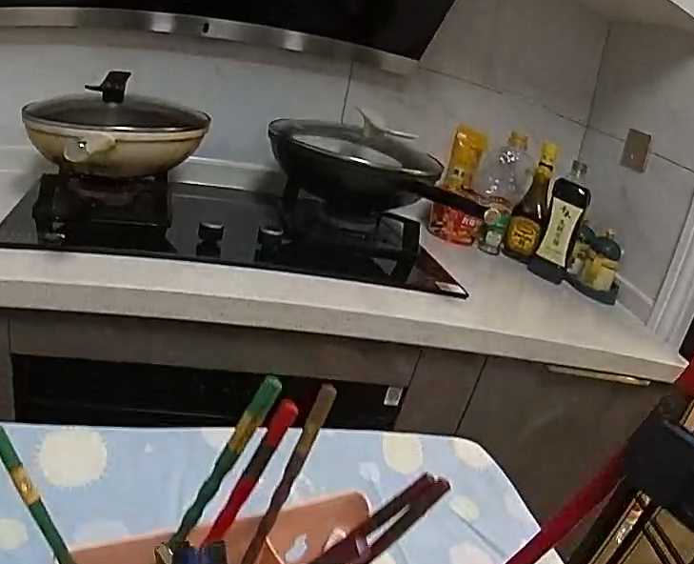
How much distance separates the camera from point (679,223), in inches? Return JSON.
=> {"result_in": 44.5}
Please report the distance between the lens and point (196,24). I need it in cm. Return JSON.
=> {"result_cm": 106.8}
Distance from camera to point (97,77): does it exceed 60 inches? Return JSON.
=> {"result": false}
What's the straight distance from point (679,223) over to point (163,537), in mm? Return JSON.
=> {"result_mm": 1227}
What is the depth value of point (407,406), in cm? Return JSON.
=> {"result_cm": 91.9}
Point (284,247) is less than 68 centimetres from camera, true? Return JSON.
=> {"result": false}
